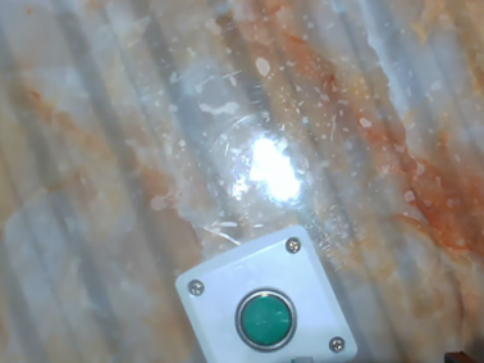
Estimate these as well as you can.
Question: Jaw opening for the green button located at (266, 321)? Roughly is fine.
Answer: 2 cm.

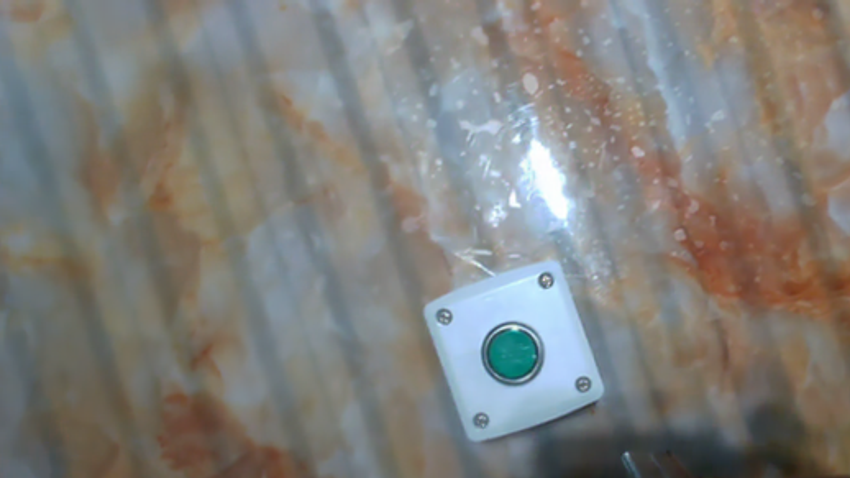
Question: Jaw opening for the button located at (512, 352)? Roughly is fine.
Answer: 3 cm.

